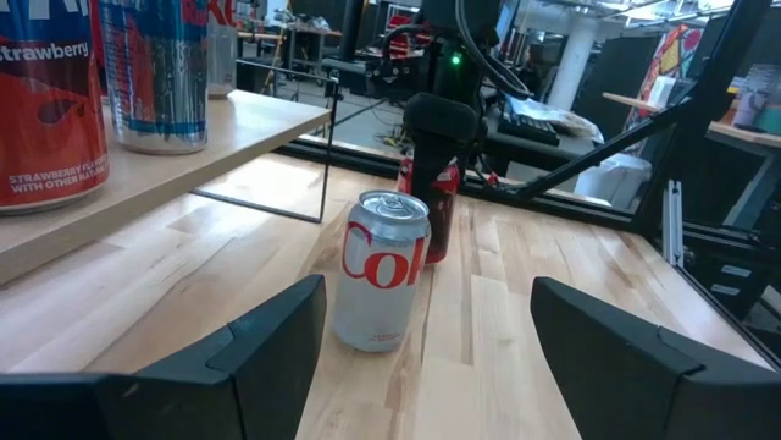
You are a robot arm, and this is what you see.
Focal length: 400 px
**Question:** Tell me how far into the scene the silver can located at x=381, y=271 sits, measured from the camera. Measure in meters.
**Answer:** 0.29 m

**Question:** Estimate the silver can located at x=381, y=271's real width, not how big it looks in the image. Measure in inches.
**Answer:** 2 in

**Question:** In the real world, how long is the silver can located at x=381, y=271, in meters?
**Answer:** 0.13 m

